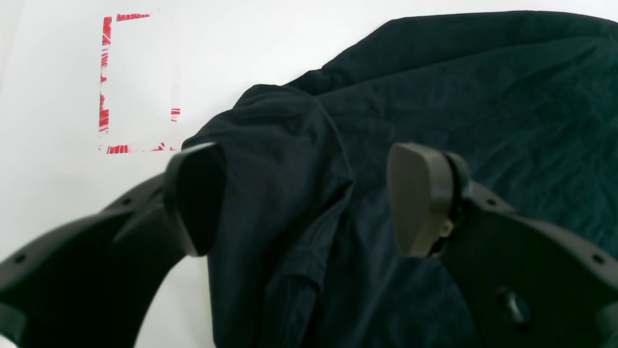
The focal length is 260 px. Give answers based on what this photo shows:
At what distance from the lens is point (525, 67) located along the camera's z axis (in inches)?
9.97

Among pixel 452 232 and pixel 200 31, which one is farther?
pixel 200 31

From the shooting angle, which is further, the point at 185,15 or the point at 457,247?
the point at 185,15

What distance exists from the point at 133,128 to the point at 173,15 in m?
0.133

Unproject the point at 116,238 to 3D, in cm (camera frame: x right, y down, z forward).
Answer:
(-4.6, 1.4, 6.1)

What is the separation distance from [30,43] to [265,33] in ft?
0.924

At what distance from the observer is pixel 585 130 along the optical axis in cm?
24.6

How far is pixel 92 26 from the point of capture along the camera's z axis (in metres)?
0.294

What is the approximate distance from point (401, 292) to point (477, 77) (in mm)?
215

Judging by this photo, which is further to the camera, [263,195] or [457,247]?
[263,195]

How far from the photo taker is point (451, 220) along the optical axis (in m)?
0.075

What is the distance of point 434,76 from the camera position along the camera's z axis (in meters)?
0.253

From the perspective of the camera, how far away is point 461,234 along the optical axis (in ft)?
0.249

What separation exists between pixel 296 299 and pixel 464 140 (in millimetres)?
209

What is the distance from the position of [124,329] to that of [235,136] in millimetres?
162

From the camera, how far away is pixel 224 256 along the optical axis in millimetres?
207

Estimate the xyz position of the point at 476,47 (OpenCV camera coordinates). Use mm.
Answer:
(161, -128, 257)

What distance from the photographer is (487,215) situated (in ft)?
0.219

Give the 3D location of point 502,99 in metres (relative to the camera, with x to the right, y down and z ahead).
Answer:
(0.182, -0.075, 0.251)

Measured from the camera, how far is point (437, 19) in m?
0.261

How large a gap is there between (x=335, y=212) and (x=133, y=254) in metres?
0.169
